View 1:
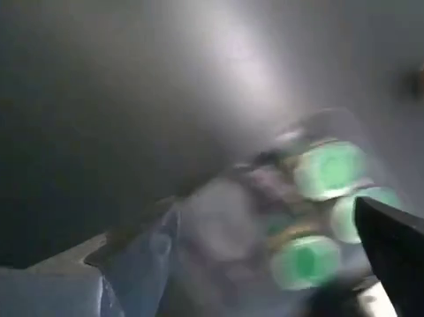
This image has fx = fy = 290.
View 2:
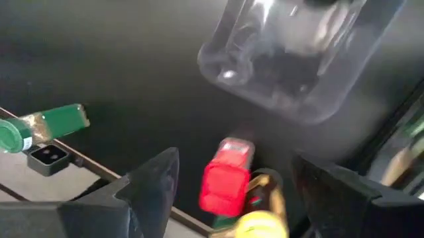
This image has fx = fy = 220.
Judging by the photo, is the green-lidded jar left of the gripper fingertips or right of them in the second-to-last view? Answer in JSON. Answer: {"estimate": "right"}
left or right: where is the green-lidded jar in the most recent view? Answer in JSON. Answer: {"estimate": "left"}
